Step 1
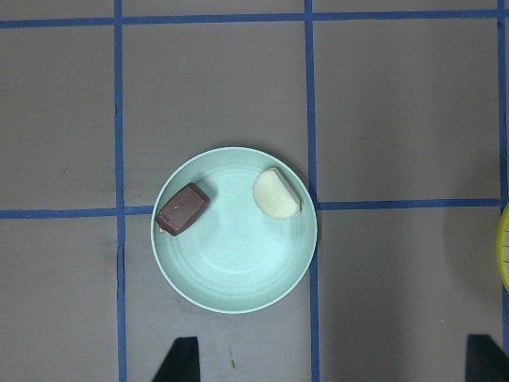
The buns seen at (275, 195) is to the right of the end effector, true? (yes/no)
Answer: no
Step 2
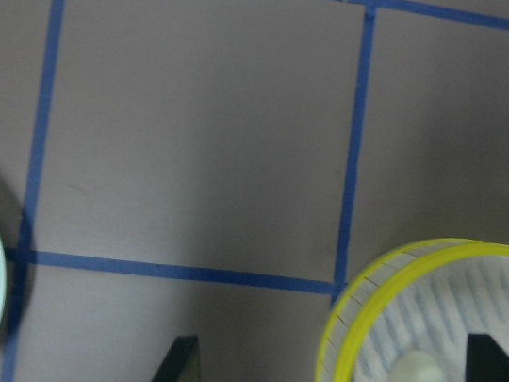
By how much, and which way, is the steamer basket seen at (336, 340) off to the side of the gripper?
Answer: 0.016 metres right
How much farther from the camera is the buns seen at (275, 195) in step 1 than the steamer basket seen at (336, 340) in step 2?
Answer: 0.202 metres
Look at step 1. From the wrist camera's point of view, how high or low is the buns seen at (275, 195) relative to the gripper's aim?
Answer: 0.013 metres up
